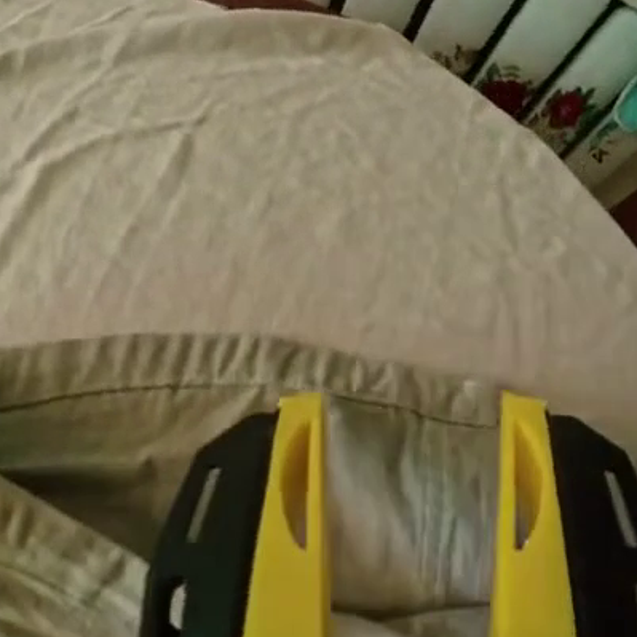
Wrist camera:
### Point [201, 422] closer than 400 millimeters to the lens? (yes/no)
Yes.

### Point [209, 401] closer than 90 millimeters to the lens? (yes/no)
No.

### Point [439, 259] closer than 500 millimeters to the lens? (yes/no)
Yes.

